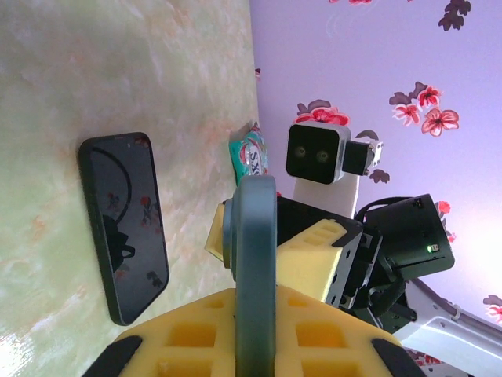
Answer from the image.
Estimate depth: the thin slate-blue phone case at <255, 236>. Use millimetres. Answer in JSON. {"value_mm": 58}
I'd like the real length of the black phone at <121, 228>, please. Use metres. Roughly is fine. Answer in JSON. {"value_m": 0.15}
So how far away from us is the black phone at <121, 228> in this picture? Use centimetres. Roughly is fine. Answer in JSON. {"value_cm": 24}
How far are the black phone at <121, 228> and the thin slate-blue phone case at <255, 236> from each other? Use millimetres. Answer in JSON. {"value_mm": 209}
